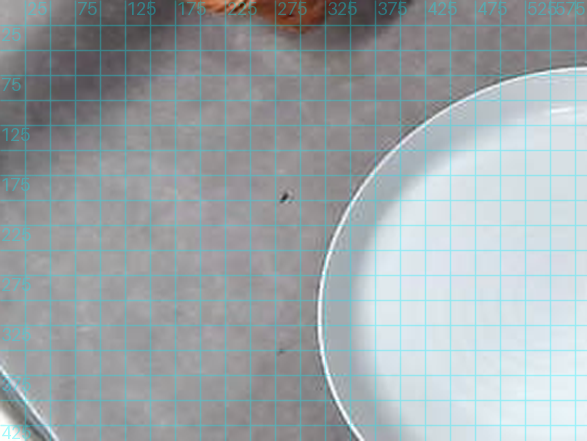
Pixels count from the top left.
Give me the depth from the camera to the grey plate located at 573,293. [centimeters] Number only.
35.9
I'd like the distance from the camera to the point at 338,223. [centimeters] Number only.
40.3
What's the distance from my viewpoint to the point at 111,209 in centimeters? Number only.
49.1
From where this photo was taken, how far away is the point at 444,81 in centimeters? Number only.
43.8
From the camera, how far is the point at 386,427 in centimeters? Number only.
36.0
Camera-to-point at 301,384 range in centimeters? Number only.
39.5
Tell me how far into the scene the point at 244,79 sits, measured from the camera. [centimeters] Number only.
49.3
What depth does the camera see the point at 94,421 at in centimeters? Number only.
43.4
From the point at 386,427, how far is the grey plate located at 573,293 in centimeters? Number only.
8.8
